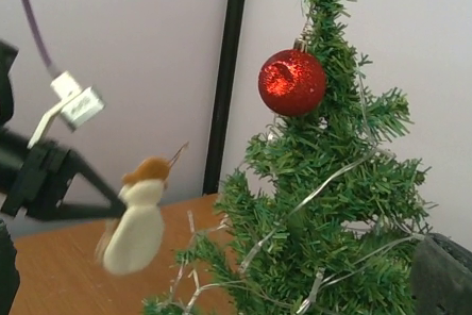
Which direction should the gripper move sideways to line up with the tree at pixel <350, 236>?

right

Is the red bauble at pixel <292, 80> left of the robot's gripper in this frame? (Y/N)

N

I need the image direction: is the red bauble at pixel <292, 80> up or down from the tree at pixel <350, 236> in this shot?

up

